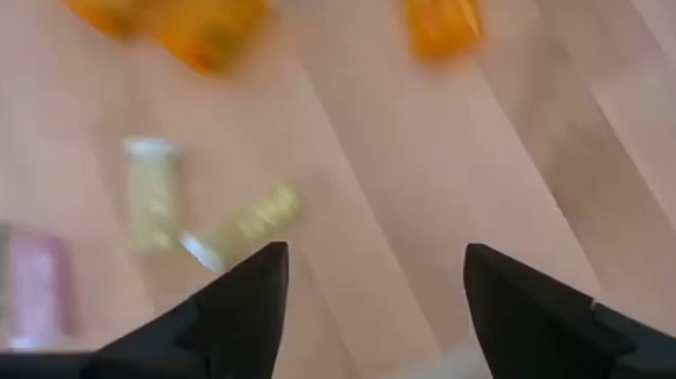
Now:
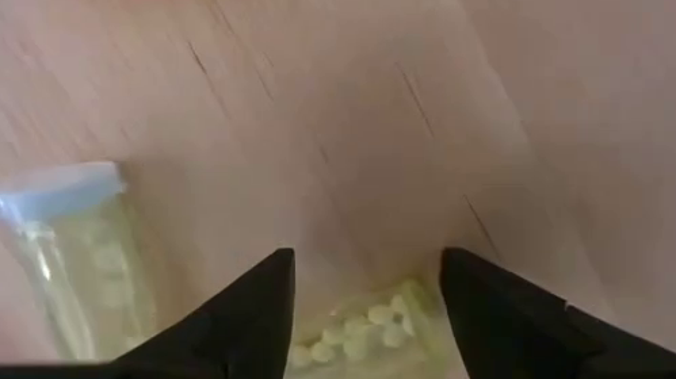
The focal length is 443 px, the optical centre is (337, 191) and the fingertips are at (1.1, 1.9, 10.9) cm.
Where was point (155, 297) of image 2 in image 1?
[174, 216]
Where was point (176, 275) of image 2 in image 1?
[189, 207]
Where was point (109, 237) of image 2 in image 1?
[163, 180]
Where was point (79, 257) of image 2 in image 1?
[146, 183]
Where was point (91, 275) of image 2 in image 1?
[148, 193]
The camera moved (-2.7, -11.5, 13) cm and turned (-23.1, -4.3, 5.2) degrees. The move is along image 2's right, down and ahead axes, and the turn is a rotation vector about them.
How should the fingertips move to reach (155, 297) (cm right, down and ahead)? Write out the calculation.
Match in image 1: (174, 216)
Lens distortion: small
With the camera's turn undone = (174, 216) rotated by (23.1, 4.3, -5.2) degrees = (198, 47)
Shift in y = 47 - 297 = -250 px
Pixels from centre = 47 - 191 = -144 px
Depth = (focal length · move down - pixels from centre · move ahead) / shift = (443 · (-11.5) - (-144) · 13) / (-250) = (-5094.5 - (-1872)) / (-250) = -3222.5 / (-250) = 12.9 cm
Right of the camera = (x - centre x) · depth / focal length = (155 - 337) · 12.9 / 443 = -5.3 cm
Down from the camera = (y - centre y) · depth / focal length = (297 - 191) · 12.9 / 443 = 3.1 cm
Offset = (right, down, depth) - fingertips = (-5.3, 3.1, 12.9) - (1.1, 1.9, 10.9) = (-6.4, 1.2, 2.0) cm
Would the fingertips close on that exact spot? no
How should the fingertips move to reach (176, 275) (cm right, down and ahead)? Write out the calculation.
Match in image 1: (189, 207)
Lens distortion: small
With the camera's turn undone = (189, 207) rotated by (23.1, 4.3, -5.2) degrees = (211, 36)
Shift in y = 36 - 275 = -239 px
Pixels from centre = 36 - 191 = -155 px
Depth = (focal length · move down - pixels from centre · move ahead) / shift = (443 · (-11.5) - (-155) · 13) / (-239) = (-5094.5 - (-2015)) / (-239) = -3079.5 / (-239) = 12.9 cm
Right of the camera = (x - centre x) · depth / focal length = (176 - 337) · 12.9 / 443 = -4.7 cm
Down from the camera = (y - centre y) · depth / focal length = (275 - 191) · 12.9 / 443 = 2.4 cm
Offset = (right, down, depth) - fingertips = (-4.7, 2.4, 12.9) - (1.1, 1.9, 10.9) = (-5.8, 0.5, 2.0) cm
Would the fingertips close on that exact spot? no
